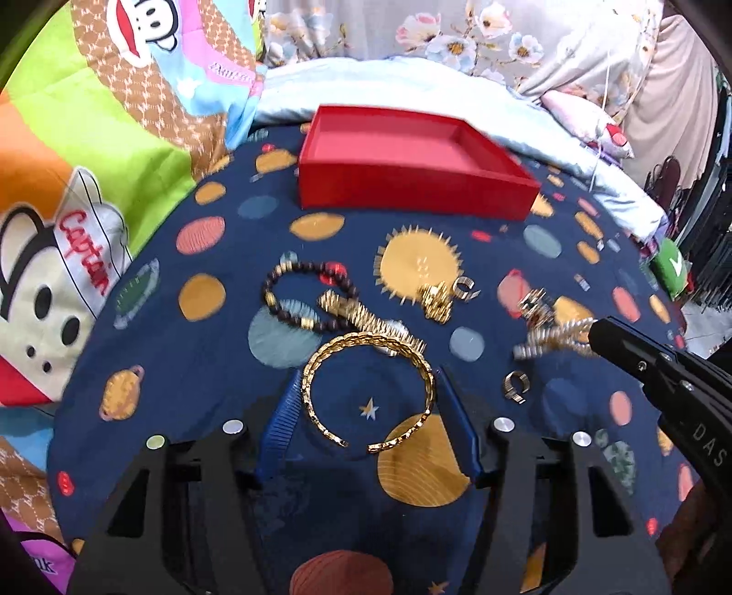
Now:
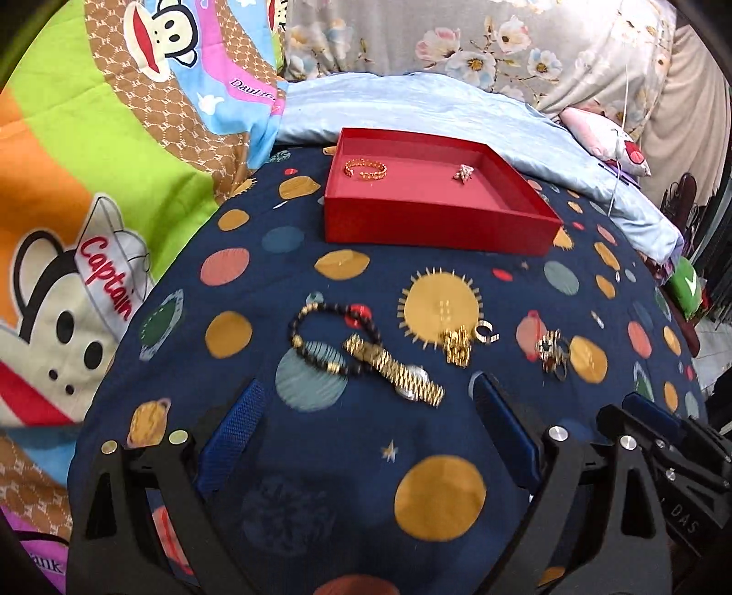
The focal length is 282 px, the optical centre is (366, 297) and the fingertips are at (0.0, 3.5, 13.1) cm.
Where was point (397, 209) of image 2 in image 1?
[372, 169]
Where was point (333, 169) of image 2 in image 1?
[308, 139]
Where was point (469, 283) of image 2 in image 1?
[447, 240]
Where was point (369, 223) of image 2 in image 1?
[344, 187]
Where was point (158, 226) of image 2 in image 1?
[135, 201]
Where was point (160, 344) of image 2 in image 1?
[135, 312]
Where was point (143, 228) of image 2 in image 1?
[121, 201]
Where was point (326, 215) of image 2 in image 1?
[301, 182]
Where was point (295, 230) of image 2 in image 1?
[270, 199]
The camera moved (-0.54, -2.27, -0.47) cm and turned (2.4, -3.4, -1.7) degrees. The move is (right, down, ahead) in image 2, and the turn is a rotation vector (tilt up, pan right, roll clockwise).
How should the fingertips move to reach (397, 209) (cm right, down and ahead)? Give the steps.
In image 1: (372, 169)
Lens distortion: too large to triangulate
Depth by eye ≈ 23.0 cm
Right of the camera ≈ 2.6 cm
Down from the camera ≈ -7.4 cm
From the fingertips = (right, down, depth) - fingertips = (2.6, -7.4, 23.0) - (0.0, 3.5, 13.1) = (2.6, -10.9, 9.9) cm
Between the fingers? no
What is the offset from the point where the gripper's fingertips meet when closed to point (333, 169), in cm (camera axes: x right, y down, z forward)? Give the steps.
In image 1: (308, 139)
Lens distortion: too large to triangulate
Depth by eye ≈ 27.0 cm
Right of the camera ≈ -3.4 cm
Down from the camera ≈ -13.3 cm
From the fingertips = (right, down, depth) - fingertips = (-3.4, -13.3, 27.0) - (0.0, 3.5, 13.1) = (-3.4, -16.8, 13.9) cm
Between the fingers? no
